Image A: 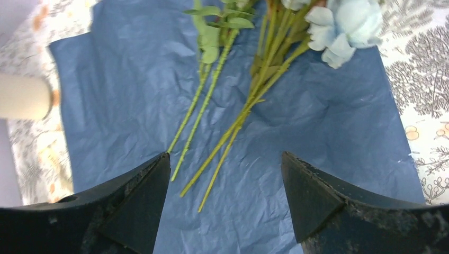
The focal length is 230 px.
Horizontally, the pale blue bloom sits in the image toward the right.
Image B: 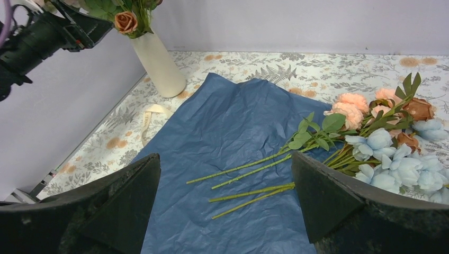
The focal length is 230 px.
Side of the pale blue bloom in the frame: right.
